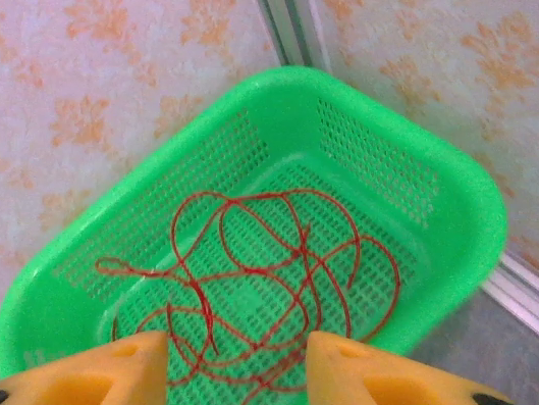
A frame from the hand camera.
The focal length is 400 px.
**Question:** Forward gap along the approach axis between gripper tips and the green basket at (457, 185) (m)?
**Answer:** 0.171 m

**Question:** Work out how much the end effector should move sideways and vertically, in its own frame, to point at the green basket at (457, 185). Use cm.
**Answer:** right: 14.5 cm, then down: 3.3 cm

